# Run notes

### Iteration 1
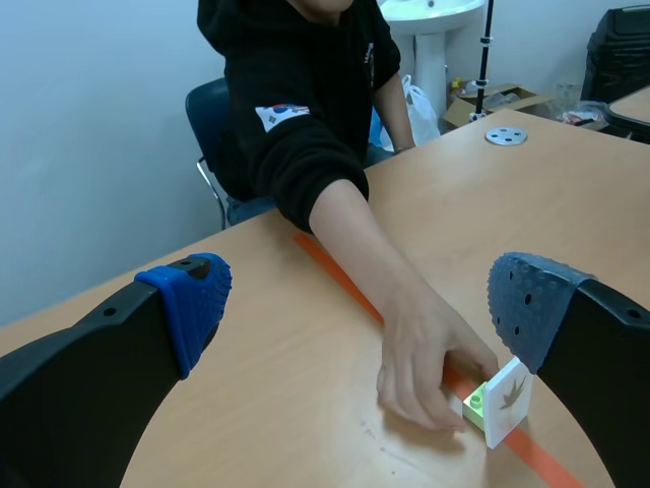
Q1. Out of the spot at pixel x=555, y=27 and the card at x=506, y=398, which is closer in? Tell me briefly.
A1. It's the card at x=506, y=398.


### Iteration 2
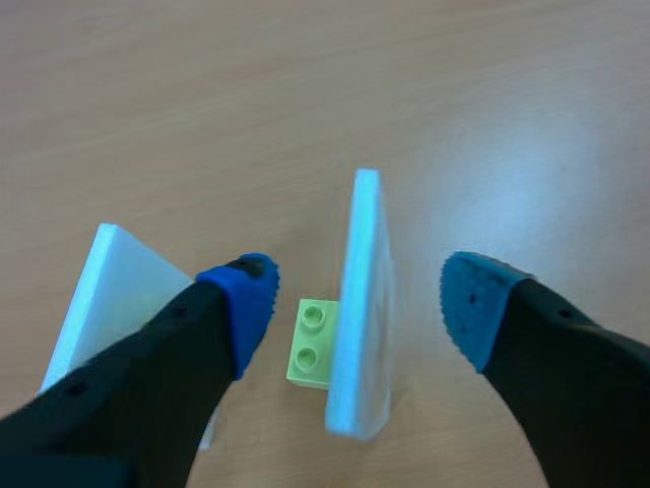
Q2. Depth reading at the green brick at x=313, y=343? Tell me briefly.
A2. Roughly 0.16 m from the viewpoint.

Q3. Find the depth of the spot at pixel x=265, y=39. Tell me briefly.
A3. It's 0.25 m away.

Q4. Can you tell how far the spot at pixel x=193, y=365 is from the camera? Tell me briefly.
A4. 0.09 m from the camera.

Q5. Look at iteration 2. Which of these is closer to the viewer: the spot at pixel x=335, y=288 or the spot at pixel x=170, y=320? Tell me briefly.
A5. That would be the spot at pixel x=170, y=320.

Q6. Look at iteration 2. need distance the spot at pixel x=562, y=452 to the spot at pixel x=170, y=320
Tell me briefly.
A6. I'd say 0.09 m.

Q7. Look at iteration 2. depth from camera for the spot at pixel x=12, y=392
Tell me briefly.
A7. Roughly 0.17 m.

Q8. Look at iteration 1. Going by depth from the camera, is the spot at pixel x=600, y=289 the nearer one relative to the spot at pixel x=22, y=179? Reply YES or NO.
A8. YES

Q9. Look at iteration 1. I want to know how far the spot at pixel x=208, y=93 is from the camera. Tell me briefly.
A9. That's 0.82 m.

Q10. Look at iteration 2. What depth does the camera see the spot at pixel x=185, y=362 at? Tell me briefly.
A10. 0.09 m.

